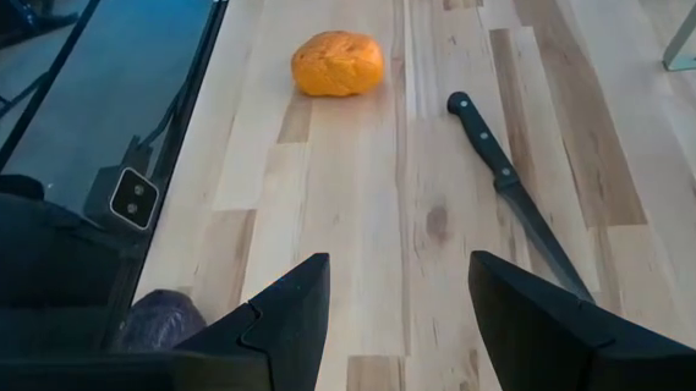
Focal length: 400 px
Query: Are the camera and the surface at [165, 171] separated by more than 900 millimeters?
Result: no
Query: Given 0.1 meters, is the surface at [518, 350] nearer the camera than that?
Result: yes
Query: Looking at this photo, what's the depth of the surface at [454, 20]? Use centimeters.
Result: approx. 42.6 centimeters
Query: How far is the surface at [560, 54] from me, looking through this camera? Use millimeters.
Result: approx. 374 millimeters
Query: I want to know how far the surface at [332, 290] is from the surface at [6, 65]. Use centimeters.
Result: approx. 258.3 centimeters
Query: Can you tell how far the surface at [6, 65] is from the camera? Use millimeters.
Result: approx. 2090 millimeters
